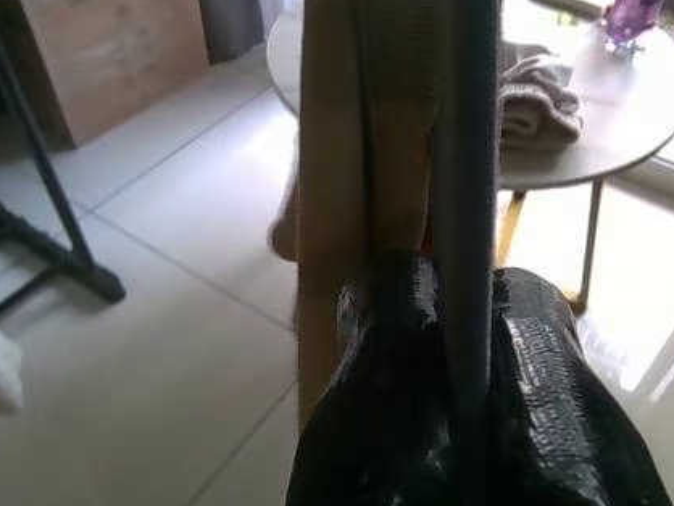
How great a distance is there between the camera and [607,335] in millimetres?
1111

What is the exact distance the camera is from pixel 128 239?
1.22m

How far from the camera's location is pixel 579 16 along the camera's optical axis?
3.159 ft

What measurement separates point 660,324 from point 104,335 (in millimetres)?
952

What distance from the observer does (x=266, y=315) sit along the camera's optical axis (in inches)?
42.62

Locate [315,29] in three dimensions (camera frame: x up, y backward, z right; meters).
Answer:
(0.038, -0.108, -0.004)

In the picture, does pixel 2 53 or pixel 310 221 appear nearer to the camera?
pixel 310 221

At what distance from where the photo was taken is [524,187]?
708mm

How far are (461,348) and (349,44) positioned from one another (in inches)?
2.44

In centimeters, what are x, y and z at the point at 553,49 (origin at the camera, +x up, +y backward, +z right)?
(29.1, -89.1, 31.0)

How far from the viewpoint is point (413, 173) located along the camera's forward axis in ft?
0.37

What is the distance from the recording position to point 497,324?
0.233ft

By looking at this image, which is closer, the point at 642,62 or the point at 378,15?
the point at 378,15

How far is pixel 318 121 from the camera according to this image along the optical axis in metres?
0.11

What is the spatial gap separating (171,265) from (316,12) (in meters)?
1.10

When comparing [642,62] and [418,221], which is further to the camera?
[642,62]

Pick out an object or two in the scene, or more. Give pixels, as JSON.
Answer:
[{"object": "grey hanger", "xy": [466, 82]}]

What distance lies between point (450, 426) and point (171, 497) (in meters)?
0.93
